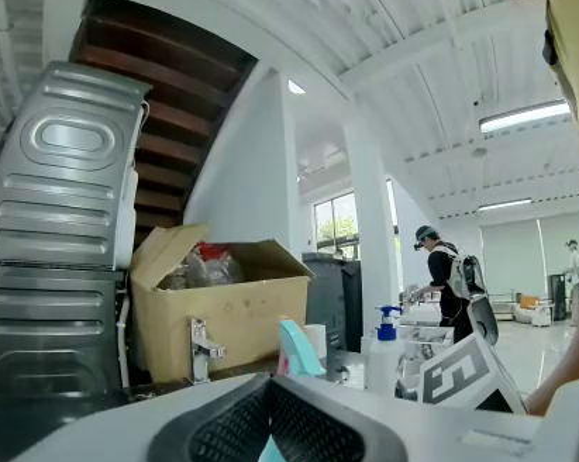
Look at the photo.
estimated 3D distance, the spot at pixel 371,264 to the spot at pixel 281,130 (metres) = 1.2
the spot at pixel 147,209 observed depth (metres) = 1.9
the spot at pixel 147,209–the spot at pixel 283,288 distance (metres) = 1.9
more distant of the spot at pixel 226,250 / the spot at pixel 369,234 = spot at pixel 369,234
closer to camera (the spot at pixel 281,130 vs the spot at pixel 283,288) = spot at pixel 283,288
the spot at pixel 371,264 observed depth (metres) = 1.6
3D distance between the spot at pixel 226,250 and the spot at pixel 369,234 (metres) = 1.2
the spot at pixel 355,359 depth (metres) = 0.6
